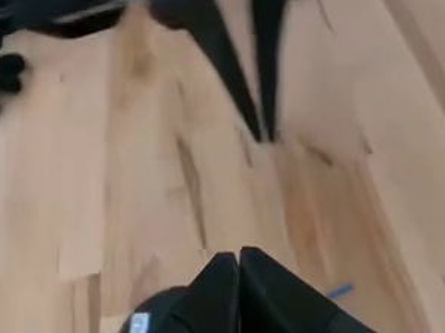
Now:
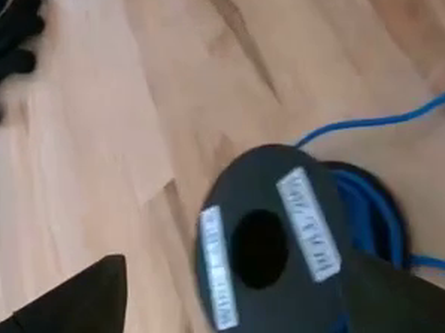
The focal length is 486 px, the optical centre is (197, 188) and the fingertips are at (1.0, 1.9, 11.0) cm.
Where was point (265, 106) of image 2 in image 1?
[195, 256]
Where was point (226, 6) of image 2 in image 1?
[190, 171]
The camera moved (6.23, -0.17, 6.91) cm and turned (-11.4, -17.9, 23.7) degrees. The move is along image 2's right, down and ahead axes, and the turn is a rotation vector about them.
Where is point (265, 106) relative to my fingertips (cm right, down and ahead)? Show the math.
In image 1: (195, 256)
Lens distortion: small
Without the rotation = (195, 256) rotated by (11.4, 17.9, -23.7) degrees = (356, 124)
Parallax in x = 356 − 265 = 91 px
Pixels from centre = 356 − 197 = 159 px
Depth = (focal length × move right − pixels from centre × move ahead) / parallax = (486 × 6.23 − 159 × 6.91) / 91 = (3027.78 − 1098.69) / 91 = 1929.09 / 91 = 21.2 cm
Right of the camera = (x − centre x) × depth / focal length = (265 − 197) × 21.2 / 486 = 3.0 cm
Down from the camera = (y − centre y) × depth / focal length = (106 − 188) × 21.2 / 486 = -3.6 cm
From the fingertips = (right, down, depth) − fingertips = (3.0, -3.6, 21.2) − (1.0, 1.9, 11.0) = (2.0, -5.5, 10.2) cm
Between the fingers? no
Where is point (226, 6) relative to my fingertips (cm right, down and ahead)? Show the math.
In image 1: (190, 171)
Lens distortion: small
Without the rotation = (190, 171) rotated by (11.4, 17.9, -23.7) degrees = (316, 43)
Parallax in x = 316 − 226 = 90 px
Pixels from centre = 316 − 197 = 119 px
Depth = (focal length × move right − pixels from centre × move ahead) / parallax = (486 × 6.23 − 119 × 6.91) / 90 = (3027.78 − 822.29) / 90 = 2205.49 / 90 = 24.5 cm
Right of the camera = (x − centre x) × depth / focal length = (226 − 197) × 24.5 / 486 = 1.5 cm
Down from the camera = (y − centre y) × depth / focal length = (6 − 188) × 24.5 / 486 = -9.2 cm
From the fingertips = (right, down, depth) − fingertips = (1.5, -9.2, 24.5) − (1.0, 1.9, 11.0) = (0.5, -11.1, 13.5) cm
Between the fingers? no
